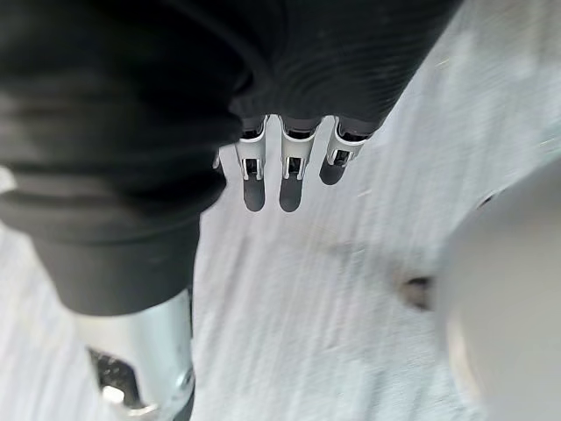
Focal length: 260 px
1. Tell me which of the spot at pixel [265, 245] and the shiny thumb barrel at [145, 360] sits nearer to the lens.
the shiny thumb barrel at [145, 360]
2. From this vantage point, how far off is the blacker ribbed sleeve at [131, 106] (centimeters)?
4.0 cm
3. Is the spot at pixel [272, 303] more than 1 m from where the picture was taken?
no
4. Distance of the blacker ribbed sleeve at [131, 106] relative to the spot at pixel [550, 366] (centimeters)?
19.8 cm
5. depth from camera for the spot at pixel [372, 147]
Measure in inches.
22.5 in
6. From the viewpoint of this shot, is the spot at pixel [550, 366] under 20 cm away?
yes
